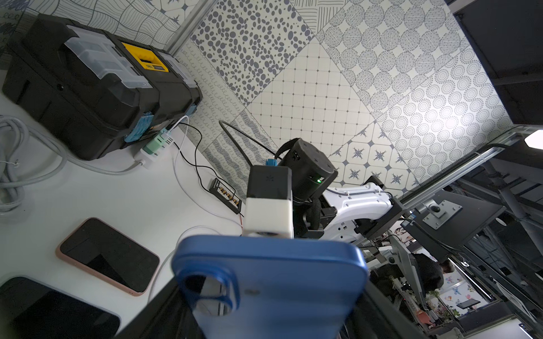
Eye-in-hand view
Query: Looking at the wrist camera feed, what's the up/down separation between the toolbox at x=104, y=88 and the gripper's pointing line, in inches? Round it. Leave out the unit. Positive means up.
Result: 2
Query: Should the end effector go left or right so it's aligned with the toolbox?
Result: left
Query: distance gripper fingertips→the pink-cased phone, in inches? Round it. Leave out the unit.
Result: 15
